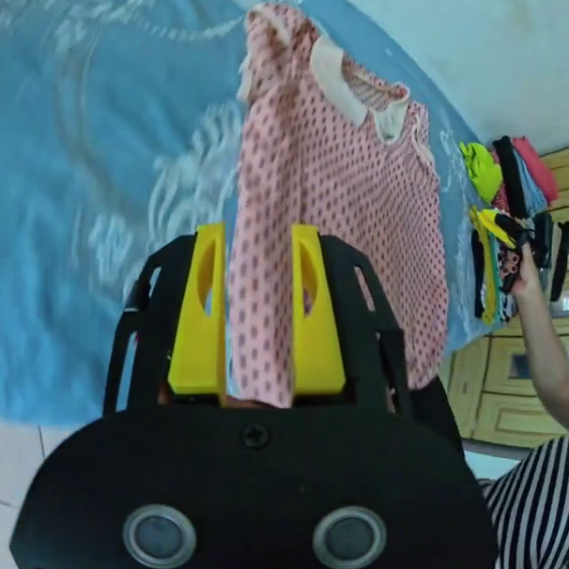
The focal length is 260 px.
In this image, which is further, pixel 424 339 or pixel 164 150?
pixel 424 339

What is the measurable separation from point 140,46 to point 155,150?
0.152 meters

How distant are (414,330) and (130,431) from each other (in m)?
0.517

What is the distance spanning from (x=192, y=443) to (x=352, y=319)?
5.8 centimetres

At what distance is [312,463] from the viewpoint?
0.163 ft

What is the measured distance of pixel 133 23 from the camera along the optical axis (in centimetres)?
18.3

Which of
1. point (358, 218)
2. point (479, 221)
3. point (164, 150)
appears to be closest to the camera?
point (164, 150)

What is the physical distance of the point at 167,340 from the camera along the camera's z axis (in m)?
0.073

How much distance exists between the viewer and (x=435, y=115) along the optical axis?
0.689m

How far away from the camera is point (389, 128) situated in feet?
1.553

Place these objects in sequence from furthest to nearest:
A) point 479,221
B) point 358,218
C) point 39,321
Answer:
point 479,221, point 358,218, point 39,321

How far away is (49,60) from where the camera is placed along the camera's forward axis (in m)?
0.133

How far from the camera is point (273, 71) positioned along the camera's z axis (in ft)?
0.922

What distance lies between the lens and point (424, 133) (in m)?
0.561

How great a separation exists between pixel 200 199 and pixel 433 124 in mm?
810

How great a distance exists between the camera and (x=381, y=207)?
420mm

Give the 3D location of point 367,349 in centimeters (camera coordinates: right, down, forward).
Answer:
(2.5, 2.0, 7.7)

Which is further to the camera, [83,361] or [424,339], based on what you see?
[424,339]

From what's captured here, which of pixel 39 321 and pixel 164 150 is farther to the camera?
pixel 164 150

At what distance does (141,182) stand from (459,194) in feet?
2.990

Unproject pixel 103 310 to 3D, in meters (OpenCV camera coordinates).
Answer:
(-0.153, 0.028, 0.194)

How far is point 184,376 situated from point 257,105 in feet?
1.041

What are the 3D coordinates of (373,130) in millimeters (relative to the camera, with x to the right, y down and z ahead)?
(178, -284, 434)
